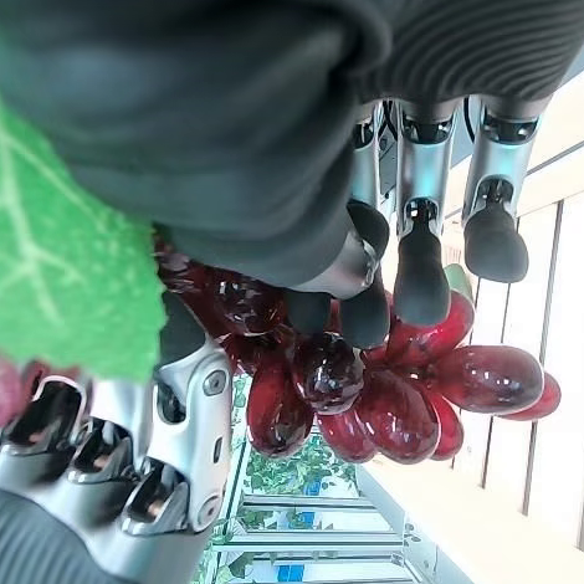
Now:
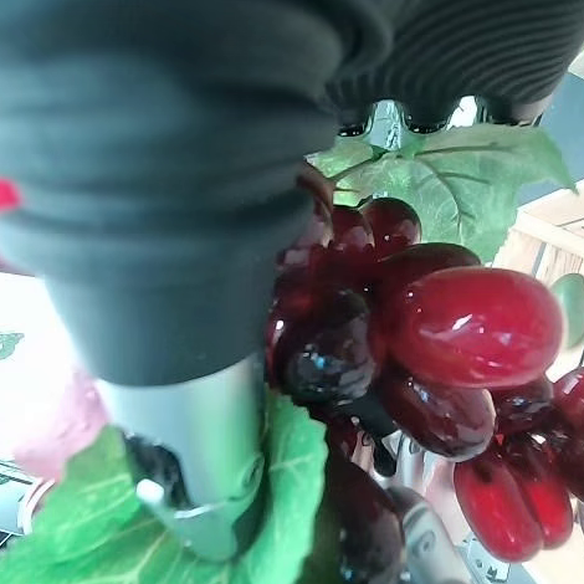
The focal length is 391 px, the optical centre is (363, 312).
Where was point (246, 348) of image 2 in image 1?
on the gripper
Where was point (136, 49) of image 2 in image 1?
on the gripper
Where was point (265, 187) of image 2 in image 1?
on the gripper
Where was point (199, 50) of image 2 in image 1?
on the gripper
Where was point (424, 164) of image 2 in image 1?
hidden
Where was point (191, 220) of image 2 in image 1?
on the gripper
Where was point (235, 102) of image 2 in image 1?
on the gripper
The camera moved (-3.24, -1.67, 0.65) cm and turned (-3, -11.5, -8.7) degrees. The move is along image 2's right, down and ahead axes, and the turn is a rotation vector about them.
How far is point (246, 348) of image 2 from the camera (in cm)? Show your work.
Same point in image 1: it moves with the camera, so can't triangulate
Depth ≈ 6.4 cm
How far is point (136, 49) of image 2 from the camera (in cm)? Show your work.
Same point in image 1: it moves with the camera, so can't triangulate
Depth ≈ 3.9 cm
